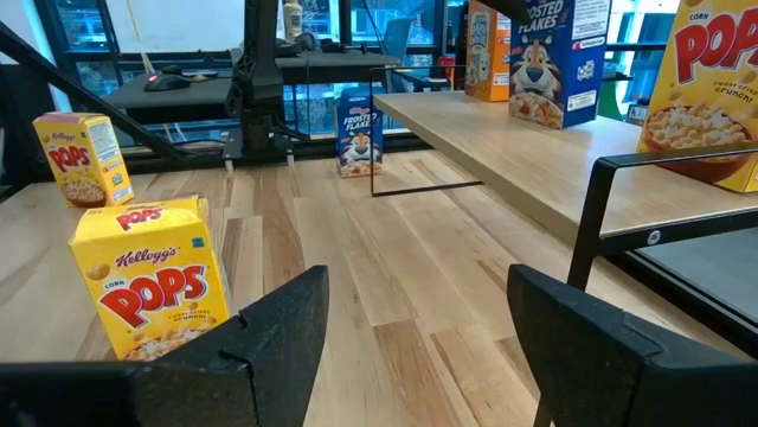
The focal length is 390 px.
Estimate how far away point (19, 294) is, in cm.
36.3
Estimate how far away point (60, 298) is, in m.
0.36
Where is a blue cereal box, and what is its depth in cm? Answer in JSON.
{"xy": [559, 40], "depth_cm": 32.2}
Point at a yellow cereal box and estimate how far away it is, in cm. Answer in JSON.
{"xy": [140, 243], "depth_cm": 22.9}
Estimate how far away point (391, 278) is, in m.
0.39
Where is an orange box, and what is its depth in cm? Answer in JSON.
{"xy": [488, 57], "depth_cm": 44.7}
